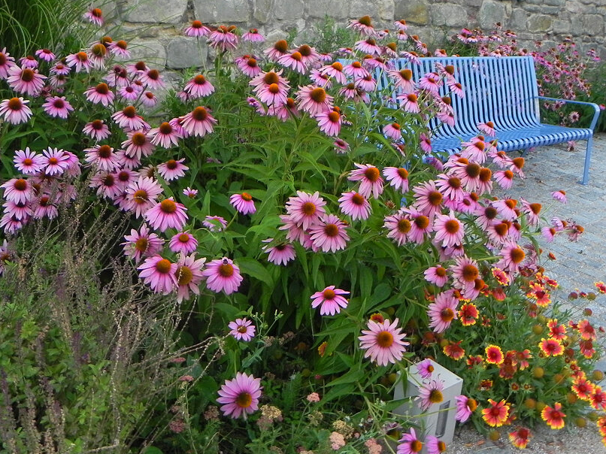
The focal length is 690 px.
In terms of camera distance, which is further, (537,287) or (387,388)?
(537,287)

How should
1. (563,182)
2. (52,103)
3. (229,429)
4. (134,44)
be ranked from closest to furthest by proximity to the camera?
(229,429) → (52,103) → (134,44) → (563,182)

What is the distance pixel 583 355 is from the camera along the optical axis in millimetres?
2621

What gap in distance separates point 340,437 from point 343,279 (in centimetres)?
58

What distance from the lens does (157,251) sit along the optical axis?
202 centimetres

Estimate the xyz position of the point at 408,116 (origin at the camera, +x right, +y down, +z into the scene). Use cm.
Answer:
(43, -45, 282)

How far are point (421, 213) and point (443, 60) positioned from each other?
3.15 metres

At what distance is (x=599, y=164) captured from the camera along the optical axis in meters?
6.12

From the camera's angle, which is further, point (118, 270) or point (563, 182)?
point (563, 182)

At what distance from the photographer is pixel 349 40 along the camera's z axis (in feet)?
16.4

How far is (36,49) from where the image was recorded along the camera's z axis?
290 centimetres

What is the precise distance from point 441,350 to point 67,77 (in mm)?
1776

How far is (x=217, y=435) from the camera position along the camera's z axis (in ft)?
6.72

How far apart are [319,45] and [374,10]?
29.4 inches

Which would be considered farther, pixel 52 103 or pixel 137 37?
pixel 137 37

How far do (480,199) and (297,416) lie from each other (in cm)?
89

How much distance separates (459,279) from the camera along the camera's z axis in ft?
6.87

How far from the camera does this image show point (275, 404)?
215cm

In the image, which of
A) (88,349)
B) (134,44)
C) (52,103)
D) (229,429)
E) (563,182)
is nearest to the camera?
(88,349)

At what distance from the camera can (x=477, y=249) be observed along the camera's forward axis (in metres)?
2.27

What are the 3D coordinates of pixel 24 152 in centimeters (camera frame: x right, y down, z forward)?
(-96, -26, 239)

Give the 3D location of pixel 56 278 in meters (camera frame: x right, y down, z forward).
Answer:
(-0.67, 0.14, 1.88)

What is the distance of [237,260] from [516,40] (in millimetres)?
5877
